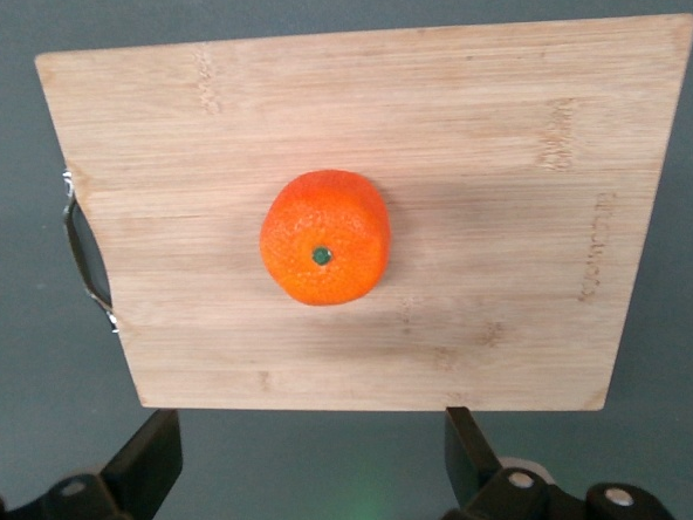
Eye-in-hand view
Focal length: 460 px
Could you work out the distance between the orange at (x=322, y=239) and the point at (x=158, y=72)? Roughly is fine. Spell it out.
Thirteen centimetres.
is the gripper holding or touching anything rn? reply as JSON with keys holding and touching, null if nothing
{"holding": null, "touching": null}
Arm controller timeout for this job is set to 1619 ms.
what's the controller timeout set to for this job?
The controller timeout is set to 1619 ms.
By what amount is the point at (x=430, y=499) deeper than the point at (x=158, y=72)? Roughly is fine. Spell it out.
Thirteen centimetres.
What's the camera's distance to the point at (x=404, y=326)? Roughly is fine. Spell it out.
Twenty-nine centimetres.
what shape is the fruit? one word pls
Round
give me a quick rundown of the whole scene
An orange citrus fruit with a green stem spot sits on a light wooden cutting board. The board has a metal handle on its left side and lies on a dark grey-green surface. Two black gripper fingers show at the bottom edge of the photo.
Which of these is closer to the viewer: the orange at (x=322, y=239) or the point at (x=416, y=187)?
The orange at (x=322, y=239).
